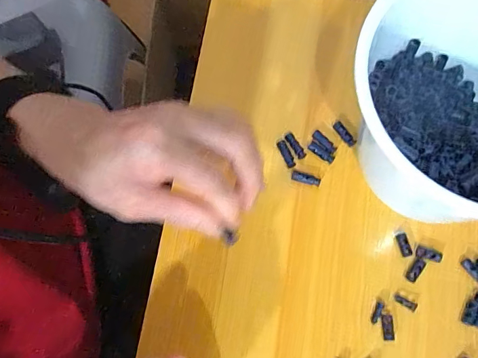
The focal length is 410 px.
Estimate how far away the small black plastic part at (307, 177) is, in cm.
32.4
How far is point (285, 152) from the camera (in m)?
0.329
